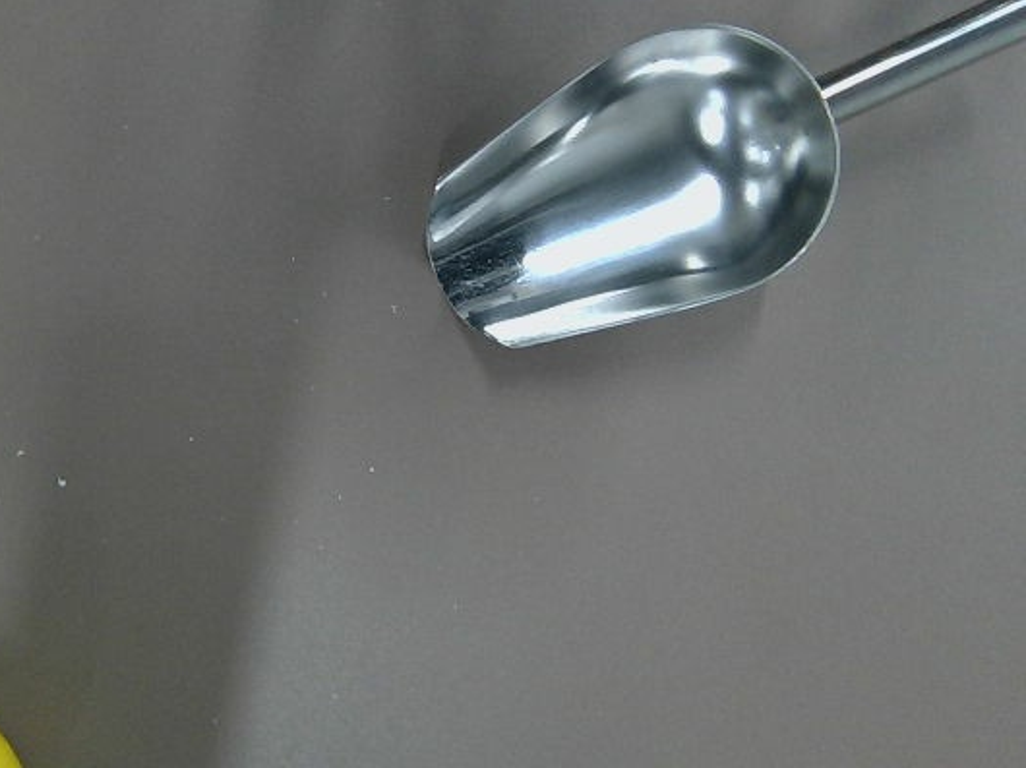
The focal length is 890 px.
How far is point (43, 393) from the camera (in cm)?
34.3
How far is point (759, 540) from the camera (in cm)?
35.0
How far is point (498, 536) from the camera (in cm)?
34.7
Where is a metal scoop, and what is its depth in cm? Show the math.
Location: (670, 178)
Edges: (696, 28), (777, 271)
Size in pixels = √((777 − 696)² + (271 − 28)²) = 256 px
Actual size ≈ 9.2 cm
Depth = focal length × actual size ÷ size in pixels = 890 × 9.2 ÷ 256 = 32.0 cm
